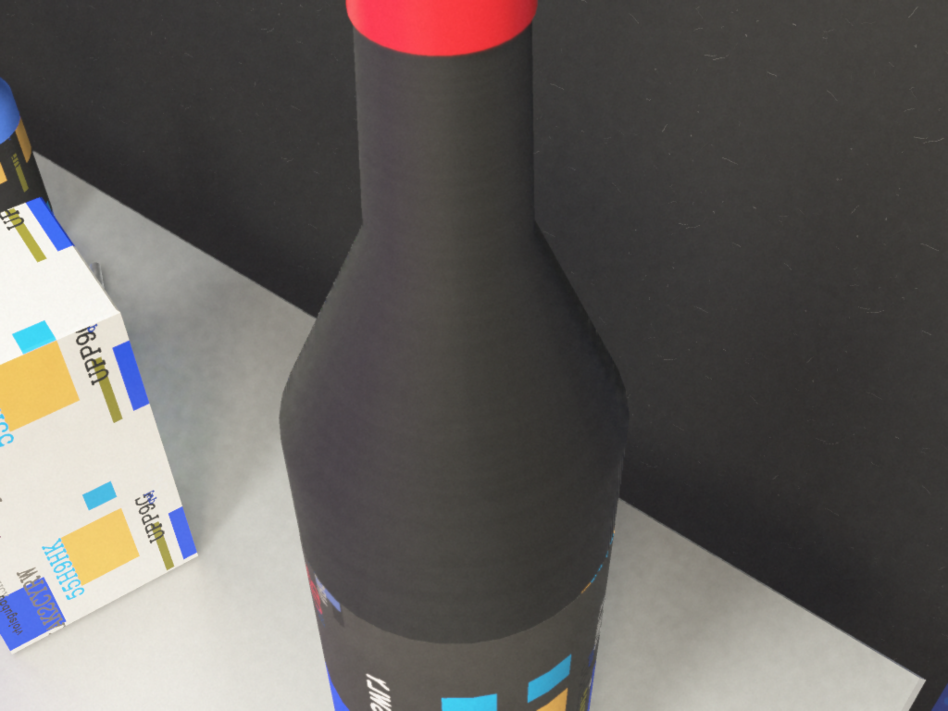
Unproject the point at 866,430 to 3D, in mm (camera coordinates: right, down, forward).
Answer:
(182, 35, 552)

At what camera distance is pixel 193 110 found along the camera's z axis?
2.491ft

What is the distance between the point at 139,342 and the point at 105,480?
0.143 meters

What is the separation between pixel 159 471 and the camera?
0.410 meters

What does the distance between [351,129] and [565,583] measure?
452mm

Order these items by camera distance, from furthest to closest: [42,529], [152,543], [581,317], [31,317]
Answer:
[152,543] > [42,529] > [31,317] > [581,317]

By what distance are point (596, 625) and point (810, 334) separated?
281 mm

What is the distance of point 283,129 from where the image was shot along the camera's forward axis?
707mm

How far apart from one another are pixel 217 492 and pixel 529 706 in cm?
21.8

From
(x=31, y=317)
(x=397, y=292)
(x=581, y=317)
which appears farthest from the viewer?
(x=31, y=317)

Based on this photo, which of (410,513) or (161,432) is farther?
(161,432)

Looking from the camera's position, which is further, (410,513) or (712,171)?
(712,171)

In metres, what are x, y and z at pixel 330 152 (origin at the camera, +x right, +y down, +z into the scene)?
(-0.083, -0.118, 0.691)

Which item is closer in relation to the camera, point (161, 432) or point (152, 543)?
point (152, 543)

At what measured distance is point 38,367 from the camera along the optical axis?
0.351m

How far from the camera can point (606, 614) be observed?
1.426 feet

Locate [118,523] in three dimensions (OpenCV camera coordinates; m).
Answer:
(-0.124, 0.058, 0.414)

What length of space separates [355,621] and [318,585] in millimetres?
14

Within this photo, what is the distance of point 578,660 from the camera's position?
294 millimetres

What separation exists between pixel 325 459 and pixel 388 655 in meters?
0.059

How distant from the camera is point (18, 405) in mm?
355

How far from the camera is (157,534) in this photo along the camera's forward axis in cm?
43.0

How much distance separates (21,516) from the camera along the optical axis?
1.261ft
